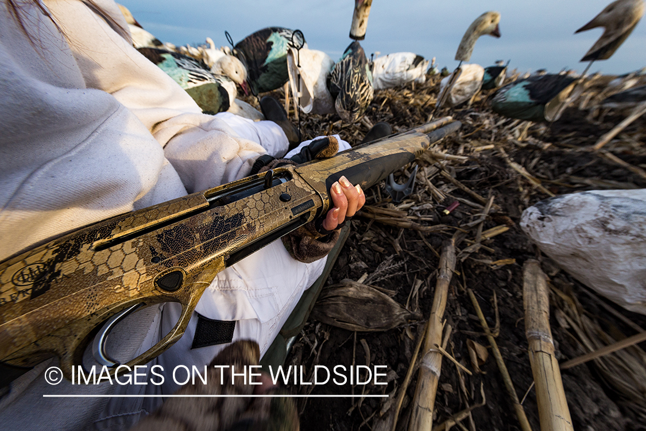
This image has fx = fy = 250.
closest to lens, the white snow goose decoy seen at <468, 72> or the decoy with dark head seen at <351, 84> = decoy with dark head
